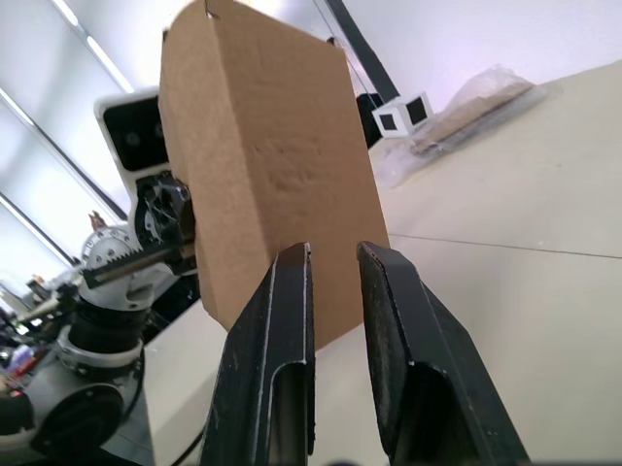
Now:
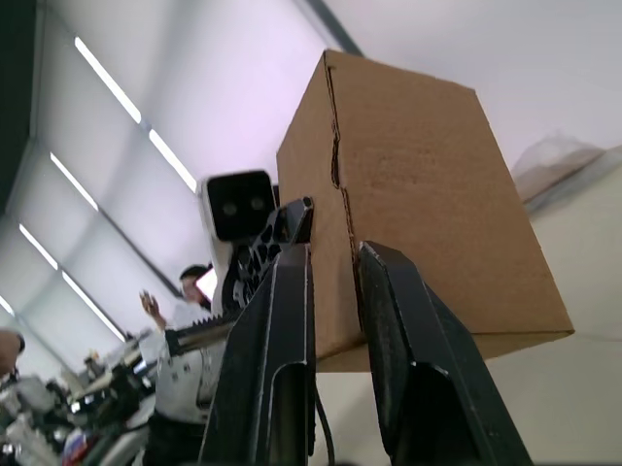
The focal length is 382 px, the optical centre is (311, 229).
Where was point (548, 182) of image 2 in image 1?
[480, 111]
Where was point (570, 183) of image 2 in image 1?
[498, 114]
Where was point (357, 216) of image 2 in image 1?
moved
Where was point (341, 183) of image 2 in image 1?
moved
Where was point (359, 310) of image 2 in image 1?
on the gripper
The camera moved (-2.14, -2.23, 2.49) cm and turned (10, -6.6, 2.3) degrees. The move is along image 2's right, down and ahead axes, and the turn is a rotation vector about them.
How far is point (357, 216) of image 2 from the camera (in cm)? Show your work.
Same point in image 1: it moved, so can't triangulate
Depth ≈ 10.9 cm
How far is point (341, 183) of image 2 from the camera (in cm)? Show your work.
Same point in image 1: it moved, so can't triangulate
Depth ≈ 11.4 cm
